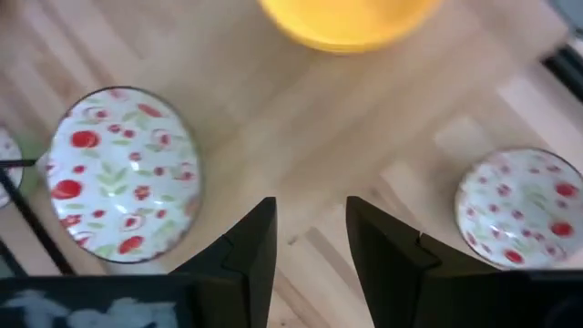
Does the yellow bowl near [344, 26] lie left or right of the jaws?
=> right
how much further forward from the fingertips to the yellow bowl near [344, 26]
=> 5.3 inches
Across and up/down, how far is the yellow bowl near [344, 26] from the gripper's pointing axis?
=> right by 1.1 inches, up by 2.9 inches
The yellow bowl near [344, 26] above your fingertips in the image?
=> yes
